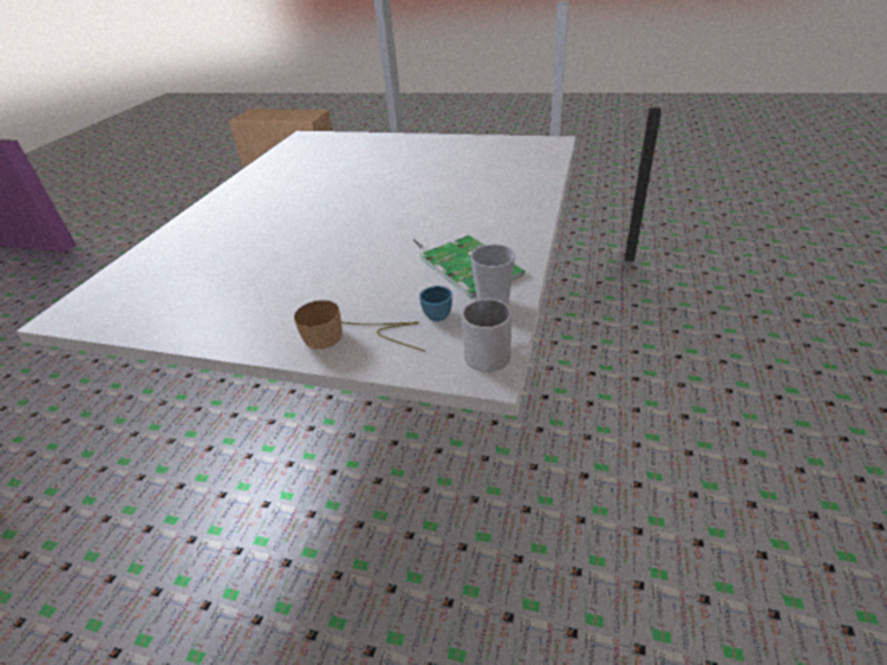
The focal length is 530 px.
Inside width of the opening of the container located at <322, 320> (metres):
0.080
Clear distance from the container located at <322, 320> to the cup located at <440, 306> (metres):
0.146
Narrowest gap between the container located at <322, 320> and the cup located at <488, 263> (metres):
0.250
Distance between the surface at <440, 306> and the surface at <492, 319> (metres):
0.109
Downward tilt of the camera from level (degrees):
38
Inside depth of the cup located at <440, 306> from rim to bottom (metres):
0.044
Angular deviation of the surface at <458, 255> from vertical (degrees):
90
